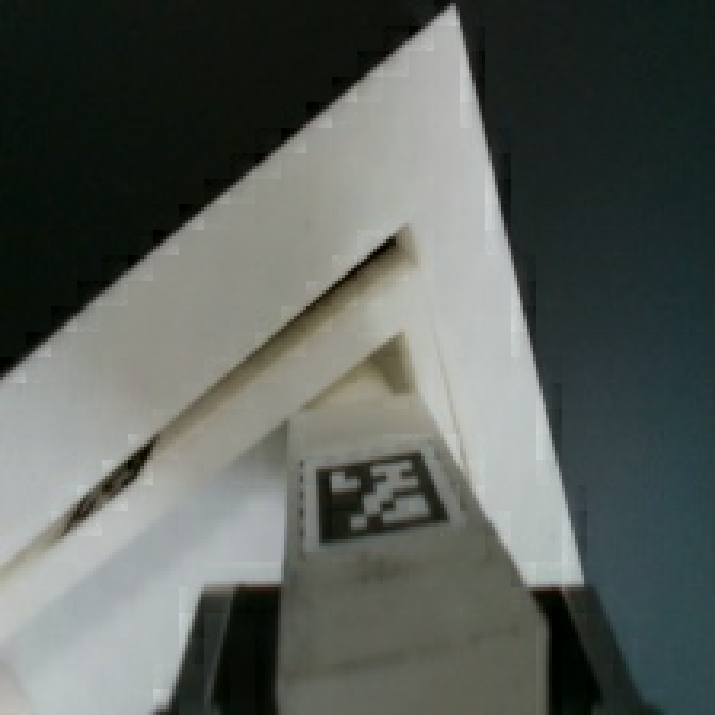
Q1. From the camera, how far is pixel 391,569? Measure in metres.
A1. Approximately 0.069 meters.

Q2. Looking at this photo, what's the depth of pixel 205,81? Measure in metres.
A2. I'd say 0.130 meters.

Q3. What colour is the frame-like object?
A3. It is white.

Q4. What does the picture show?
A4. A pale gripper finger with a black-and-white square marker reaches into the corner of a white, frame-like object against a dark background.

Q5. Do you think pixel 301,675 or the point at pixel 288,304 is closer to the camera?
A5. Closer: pixel 301,675

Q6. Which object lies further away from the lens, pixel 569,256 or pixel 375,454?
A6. That would be pixel 569,256.

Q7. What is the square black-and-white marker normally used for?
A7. Visual tracking by a camera

